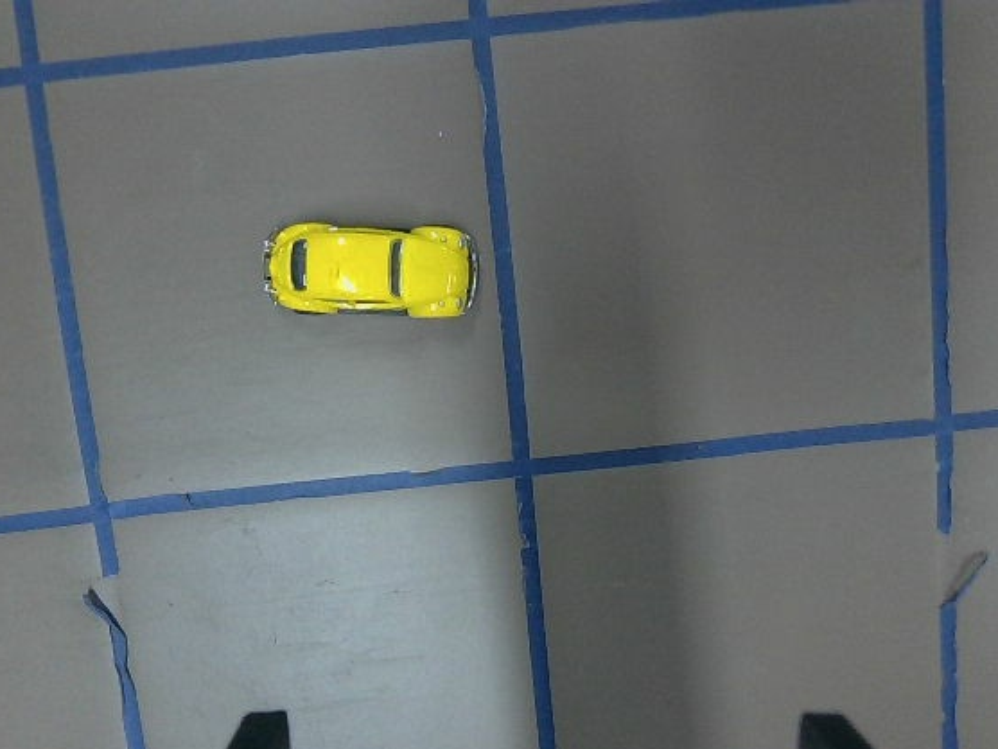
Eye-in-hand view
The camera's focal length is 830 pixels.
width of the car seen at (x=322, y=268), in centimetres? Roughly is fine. 4 centimetres.
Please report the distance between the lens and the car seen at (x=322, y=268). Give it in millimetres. 433 millimetres.
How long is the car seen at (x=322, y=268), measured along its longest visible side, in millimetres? 113 millimetres.
